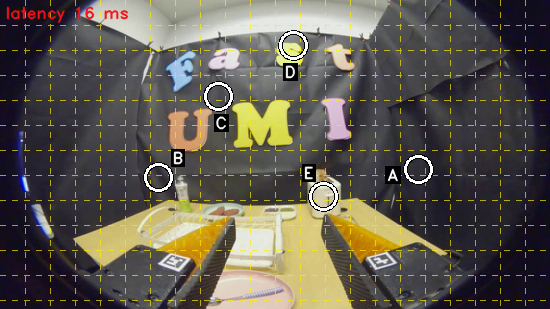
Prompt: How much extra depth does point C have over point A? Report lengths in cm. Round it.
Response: 31 cm.

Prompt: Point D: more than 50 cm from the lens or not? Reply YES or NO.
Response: YES.

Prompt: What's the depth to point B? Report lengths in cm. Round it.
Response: 101 cm.

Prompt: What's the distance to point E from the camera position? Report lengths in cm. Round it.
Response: 67 cm.

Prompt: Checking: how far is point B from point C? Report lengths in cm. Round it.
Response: 76 cm.

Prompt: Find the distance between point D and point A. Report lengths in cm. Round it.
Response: 128 cm.

